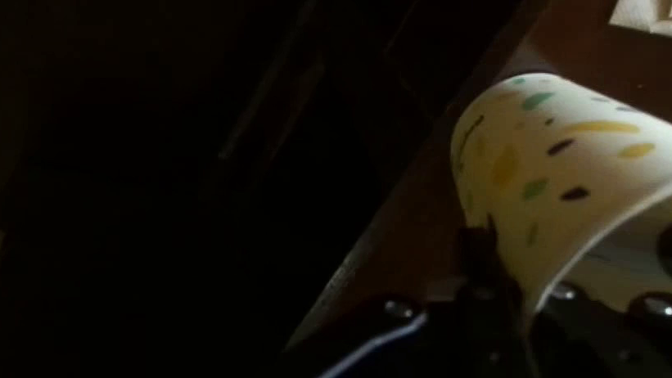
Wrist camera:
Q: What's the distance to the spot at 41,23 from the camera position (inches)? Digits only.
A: 16.2
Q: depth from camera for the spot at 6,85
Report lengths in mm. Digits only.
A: 429
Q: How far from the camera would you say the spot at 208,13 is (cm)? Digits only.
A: 42.6
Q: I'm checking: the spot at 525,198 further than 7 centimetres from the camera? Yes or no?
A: yes
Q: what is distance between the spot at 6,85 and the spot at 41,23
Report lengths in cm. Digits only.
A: 5.2
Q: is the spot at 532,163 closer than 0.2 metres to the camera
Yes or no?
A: yes
